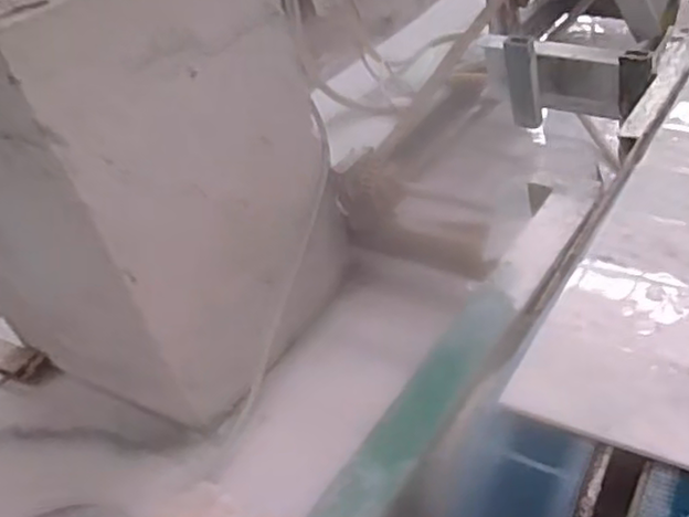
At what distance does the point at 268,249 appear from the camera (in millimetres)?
1737

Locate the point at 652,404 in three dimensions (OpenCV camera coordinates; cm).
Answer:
(27.9, 13.5, 65.6)

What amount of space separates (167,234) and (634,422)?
1081 mm

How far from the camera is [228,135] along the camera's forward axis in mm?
1591

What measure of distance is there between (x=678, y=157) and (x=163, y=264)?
99.9 cm

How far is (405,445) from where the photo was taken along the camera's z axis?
29.41 inches

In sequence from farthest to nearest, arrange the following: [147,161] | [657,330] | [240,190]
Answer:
[240,190]
[147,161]
[657,330]

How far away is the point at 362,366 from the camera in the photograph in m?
1.899

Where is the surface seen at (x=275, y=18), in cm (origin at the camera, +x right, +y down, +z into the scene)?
(-12.7, -48.5, 157.7)

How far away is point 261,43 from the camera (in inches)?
62.18

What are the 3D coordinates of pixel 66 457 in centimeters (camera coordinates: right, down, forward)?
(-56.9, 42.6, 189.6)

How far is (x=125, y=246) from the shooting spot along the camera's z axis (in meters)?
1.476

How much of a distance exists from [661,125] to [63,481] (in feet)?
4.849

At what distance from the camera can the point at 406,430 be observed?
75.7 centimetres

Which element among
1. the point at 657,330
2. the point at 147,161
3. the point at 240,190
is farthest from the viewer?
the point at 240,190

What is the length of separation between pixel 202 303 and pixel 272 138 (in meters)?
0.363

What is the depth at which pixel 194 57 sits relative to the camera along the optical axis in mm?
1481

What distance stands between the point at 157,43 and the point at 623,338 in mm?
1006

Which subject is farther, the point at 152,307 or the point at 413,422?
the point at 152,307

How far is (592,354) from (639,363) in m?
0.048

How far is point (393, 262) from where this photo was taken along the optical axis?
6.251ft
